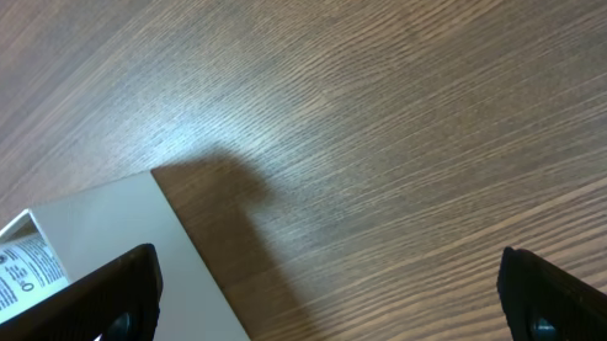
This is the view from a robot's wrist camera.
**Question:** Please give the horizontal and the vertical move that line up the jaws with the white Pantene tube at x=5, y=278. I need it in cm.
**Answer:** Shift 20.4 cm to the left and 11.8 cm down.

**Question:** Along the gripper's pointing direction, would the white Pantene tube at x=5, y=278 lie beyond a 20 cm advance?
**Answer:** no

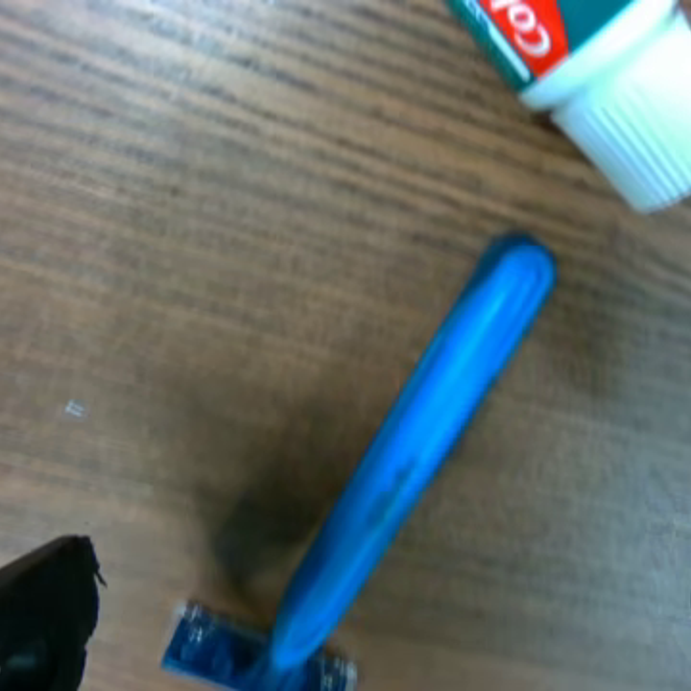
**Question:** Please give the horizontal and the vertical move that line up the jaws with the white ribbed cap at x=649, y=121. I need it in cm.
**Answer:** Shift 3.0 cm to the right and 6.4 cm up.

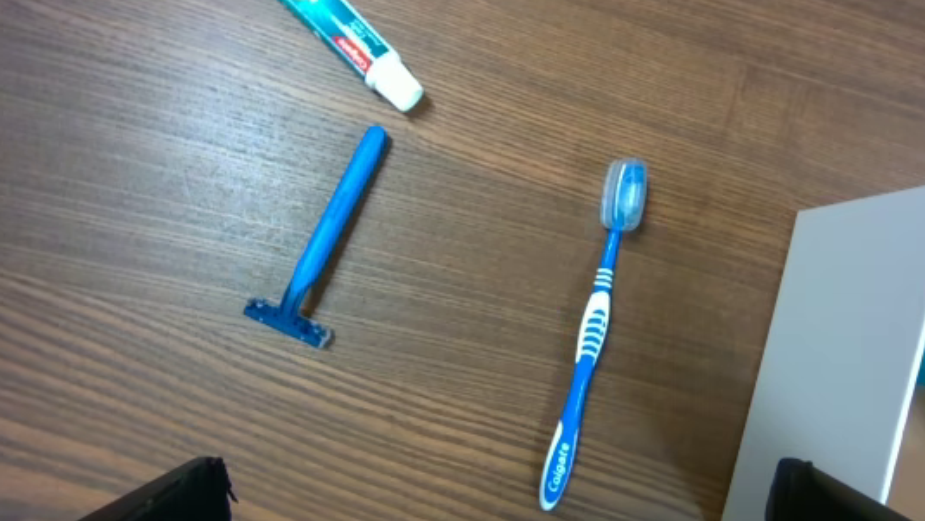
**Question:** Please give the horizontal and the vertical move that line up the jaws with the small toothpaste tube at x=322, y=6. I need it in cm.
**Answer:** Shift 8.6 cm to the left and 7.5 cm up.

